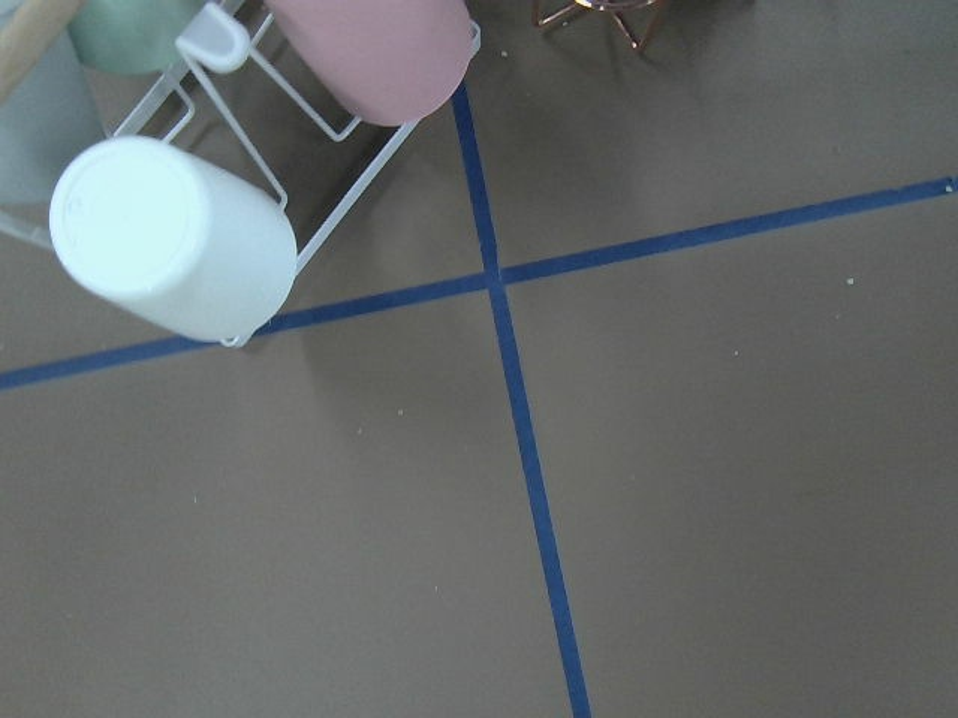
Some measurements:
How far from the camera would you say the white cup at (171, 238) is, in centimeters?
23.5 centimeters.

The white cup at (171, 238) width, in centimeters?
6.0 centimeters.

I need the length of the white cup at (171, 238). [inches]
3.8 inches.

